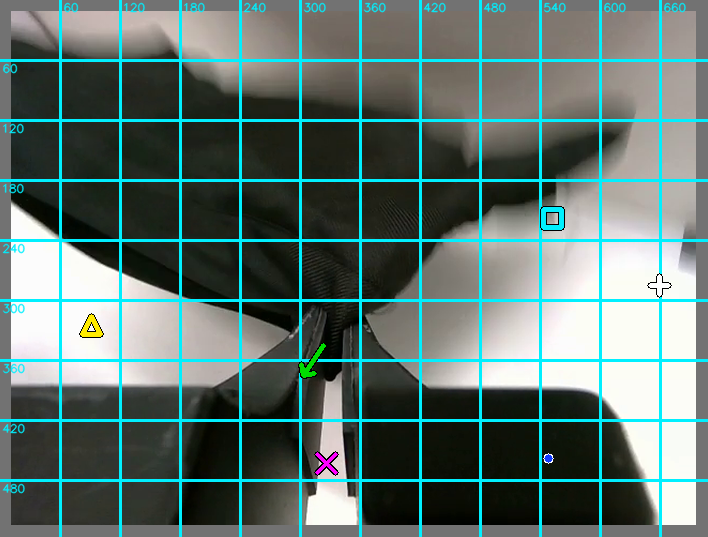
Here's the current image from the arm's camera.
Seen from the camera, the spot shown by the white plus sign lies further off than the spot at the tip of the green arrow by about 43.3 cm.
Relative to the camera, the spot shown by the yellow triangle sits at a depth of 55.9 cm.
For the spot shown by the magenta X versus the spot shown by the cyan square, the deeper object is the spot shown by the cyan square.
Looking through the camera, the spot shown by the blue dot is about 3.1 cm away.
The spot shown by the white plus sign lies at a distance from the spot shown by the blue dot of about 61.3 cm.
